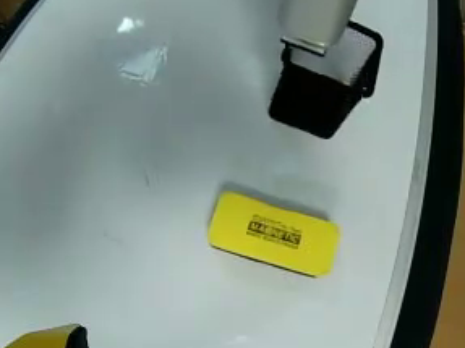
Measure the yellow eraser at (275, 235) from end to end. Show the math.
Physical size ~ 10.9 cm
Edge pixels: (212, 216), (335, 254)
Size in pixels = sqrt((335 - 212)**2 + (254 - 216)**2) = 129 px
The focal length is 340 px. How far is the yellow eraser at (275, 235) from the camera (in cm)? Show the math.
Depth = focal length * physical size / size in pixels = 340 * 10.9 / 129 = 28.7 cm
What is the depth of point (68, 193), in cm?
30.3
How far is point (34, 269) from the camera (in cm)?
27.6
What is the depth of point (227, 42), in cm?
37.3
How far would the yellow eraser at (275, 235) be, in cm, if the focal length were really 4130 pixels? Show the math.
Depth = focal length * physical size / size in pixels = 4130 * 10.9 / 129 = 349.0 cm
